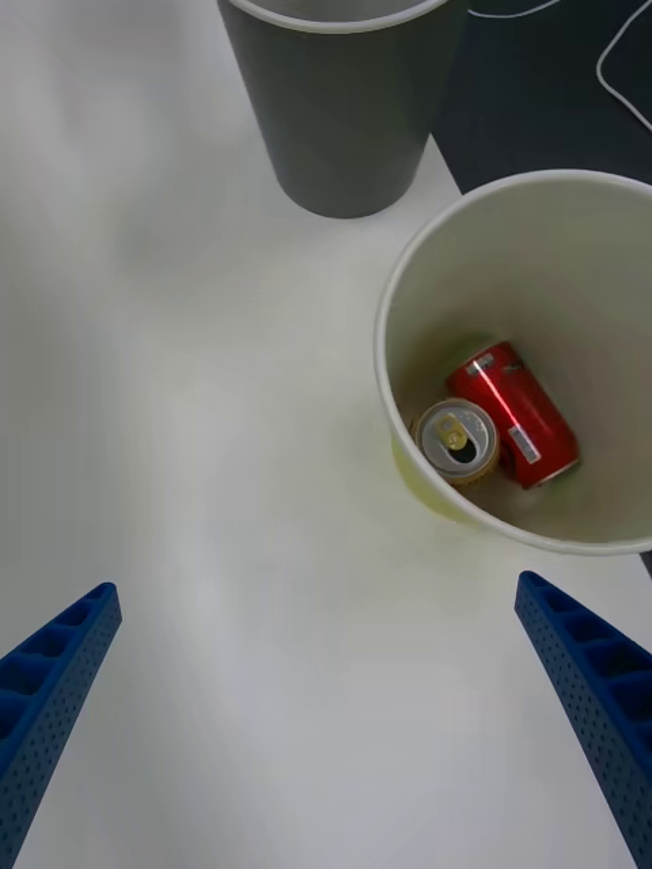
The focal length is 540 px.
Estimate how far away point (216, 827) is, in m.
0.436
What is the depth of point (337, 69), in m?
0.355
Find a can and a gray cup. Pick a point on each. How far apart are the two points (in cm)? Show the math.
Can: at (533, 439), depth ≈ 42.6 cm
Gray cup: at (336, 106), depth ≈ 39.0 cm
Gap in the image plane ≈ 29.3 cm
Depth gap = 42.6 − 39.0 = 3.6 cm
Straight-line distance = √(gap in the image plane² + depth gap²) = √(29.3² + 3.6²) = 29.5 cm
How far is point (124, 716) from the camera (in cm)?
45.7
